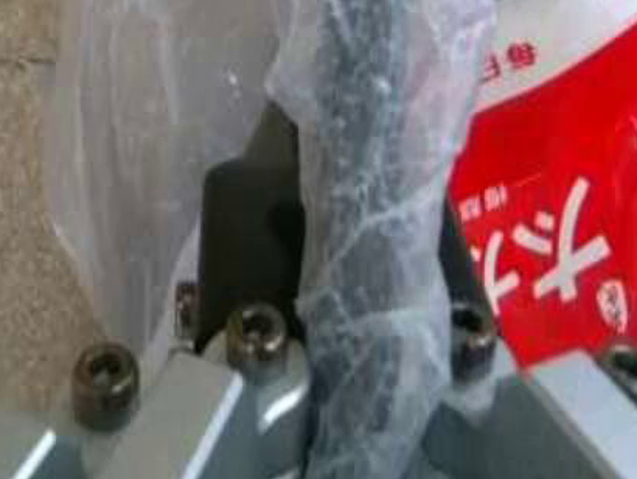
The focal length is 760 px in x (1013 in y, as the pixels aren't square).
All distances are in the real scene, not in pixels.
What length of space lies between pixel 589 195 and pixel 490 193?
2.2cm

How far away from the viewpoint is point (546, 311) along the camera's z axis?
0.183 m

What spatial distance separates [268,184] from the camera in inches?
4.53

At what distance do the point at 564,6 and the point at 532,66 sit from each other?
0.043 ft

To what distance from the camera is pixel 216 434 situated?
0.081 metres

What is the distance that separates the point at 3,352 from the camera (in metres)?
0.348

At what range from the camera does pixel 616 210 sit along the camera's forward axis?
0.596 feet

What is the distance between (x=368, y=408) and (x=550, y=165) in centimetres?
10.5

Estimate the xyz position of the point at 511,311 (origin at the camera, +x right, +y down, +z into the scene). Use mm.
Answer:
(45, 12, 184)

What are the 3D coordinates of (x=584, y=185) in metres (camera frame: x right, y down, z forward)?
(0.061, -0.010, 0.183)

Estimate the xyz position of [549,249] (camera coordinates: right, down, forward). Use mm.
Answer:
(53, 1, 183)

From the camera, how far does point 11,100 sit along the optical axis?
1.214 feet

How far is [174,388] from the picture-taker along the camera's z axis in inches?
3.35

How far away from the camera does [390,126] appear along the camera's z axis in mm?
94

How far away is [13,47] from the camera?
1.231ft
